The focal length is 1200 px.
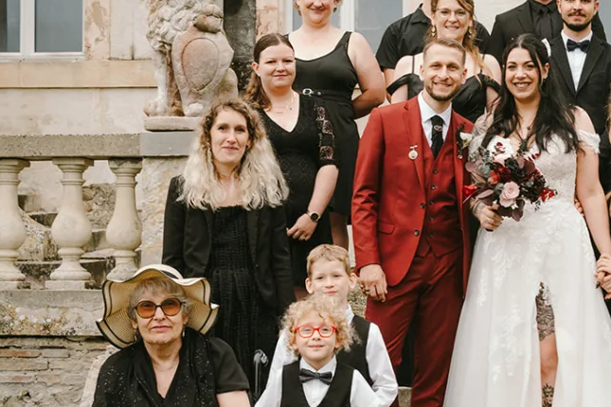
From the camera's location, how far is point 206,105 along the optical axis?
6.47m

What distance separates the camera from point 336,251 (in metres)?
4.59

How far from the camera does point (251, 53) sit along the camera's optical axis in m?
10.7

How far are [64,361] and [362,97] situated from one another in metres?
2.50

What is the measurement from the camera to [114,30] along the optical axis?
10.7 m

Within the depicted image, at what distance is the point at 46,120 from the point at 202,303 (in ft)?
21.9

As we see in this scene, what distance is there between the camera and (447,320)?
17.1 feet

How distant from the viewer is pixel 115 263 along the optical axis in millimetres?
6994

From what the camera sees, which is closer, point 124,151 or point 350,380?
point 350,380

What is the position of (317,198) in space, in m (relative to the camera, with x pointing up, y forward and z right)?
(0.02, 5.45, 0.06)

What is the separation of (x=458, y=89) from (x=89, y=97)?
5999 mm

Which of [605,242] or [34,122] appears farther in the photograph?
[34,122]

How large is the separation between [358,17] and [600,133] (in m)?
5.04

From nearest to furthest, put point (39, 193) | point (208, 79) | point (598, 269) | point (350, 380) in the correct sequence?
point (350, 380) → point (598, 269) → point (208, 79) → point (39, 193)

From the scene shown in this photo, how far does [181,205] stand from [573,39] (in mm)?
2254

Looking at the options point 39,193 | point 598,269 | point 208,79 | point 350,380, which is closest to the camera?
point 350,380

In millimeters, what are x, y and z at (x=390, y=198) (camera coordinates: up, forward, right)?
(23, 5215, 370)

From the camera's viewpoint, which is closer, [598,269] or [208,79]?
[598,269]

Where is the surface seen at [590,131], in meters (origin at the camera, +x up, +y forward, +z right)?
(0.33, 5.35, 1.29)

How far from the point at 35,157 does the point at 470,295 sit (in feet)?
10.0

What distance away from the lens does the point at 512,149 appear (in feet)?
16.5

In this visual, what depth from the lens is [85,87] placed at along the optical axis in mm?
10702

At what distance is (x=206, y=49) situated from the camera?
20.6ft
